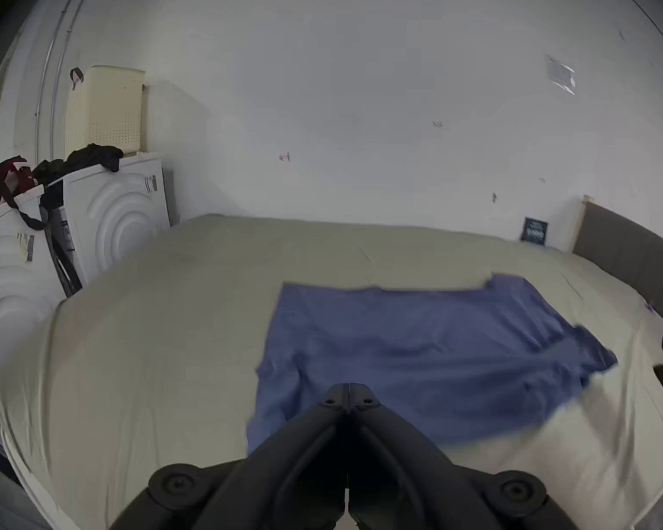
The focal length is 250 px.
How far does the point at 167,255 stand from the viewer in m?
0.651

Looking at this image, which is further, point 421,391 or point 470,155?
point 470,155

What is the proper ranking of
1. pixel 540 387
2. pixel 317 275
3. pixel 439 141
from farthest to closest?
pixel 439 141 → pixel 317 275 → pixel 540 387

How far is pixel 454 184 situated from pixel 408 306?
0.804 m

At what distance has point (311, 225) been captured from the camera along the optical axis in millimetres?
925

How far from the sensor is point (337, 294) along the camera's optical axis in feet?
1.606

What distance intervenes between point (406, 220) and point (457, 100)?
60.8 centimetres

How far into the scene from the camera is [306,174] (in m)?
1.035

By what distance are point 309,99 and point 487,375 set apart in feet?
3.638

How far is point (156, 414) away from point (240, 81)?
1.222 meters

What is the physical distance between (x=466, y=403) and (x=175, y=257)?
2.540 ft

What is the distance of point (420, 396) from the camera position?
0.267 metres

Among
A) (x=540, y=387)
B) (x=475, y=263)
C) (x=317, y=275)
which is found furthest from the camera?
(x=475, y=263)

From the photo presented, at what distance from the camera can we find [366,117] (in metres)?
0.904

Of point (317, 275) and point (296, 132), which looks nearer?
point (317, 275)

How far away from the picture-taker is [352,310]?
44.3 cm

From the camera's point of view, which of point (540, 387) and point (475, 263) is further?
point (475, 263)

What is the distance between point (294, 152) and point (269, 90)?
31.8 cm

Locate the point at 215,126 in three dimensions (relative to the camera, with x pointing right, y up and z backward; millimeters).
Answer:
(-555, 658, -970)

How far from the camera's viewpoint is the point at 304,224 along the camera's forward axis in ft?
3.095

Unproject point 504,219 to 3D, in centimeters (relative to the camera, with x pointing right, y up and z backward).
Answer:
(85.2, 24.4, -100.6)

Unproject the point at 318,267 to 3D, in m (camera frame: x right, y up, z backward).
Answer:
(-0.032, -0.005, -0.604)

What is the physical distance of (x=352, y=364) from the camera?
32.9 cm
